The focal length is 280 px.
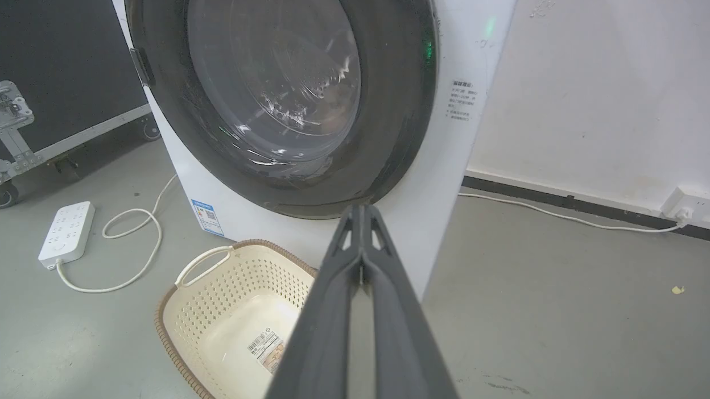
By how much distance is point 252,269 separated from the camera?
61.0 centimetres

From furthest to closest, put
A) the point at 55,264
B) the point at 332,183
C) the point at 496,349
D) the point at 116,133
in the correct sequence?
1. the point at 116,133
2. the point at 55,264
3. the point at 496,349
4. the point at 332,183

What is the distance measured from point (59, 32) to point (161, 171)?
0.520 meters

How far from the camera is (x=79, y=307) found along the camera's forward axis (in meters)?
0.608

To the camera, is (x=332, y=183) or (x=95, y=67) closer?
(x=332, y=183)

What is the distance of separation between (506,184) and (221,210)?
2.889 feet

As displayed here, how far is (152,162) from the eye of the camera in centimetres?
110.6

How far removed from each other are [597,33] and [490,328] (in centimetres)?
74.6

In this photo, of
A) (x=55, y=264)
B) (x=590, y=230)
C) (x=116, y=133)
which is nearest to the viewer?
(x=55, y=264)

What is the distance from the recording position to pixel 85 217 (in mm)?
807

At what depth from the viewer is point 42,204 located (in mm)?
890

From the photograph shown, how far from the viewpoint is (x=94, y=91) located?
3.072 ft

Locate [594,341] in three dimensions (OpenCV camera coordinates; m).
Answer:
(0.515, 0.307, 0.576)

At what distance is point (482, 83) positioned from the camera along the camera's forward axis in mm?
317

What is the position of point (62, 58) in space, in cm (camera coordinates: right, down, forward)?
(-93.2, -44.9, 82.1)

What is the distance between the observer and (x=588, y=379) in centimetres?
51.9

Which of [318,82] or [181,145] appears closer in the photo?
[318,82]

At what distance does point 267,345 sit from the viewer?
1.825ft

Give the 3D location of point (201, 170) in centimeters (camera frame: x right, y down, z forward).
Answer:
(-33.9, -6.5, 60.6)

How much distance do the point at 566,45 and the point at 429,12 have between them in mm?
654

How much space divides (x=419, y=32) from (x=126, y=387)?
74.0cm

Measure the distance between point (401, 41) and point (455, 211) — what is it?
720 mm

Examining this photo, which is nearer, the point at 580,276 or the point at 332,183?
the point at 332,183
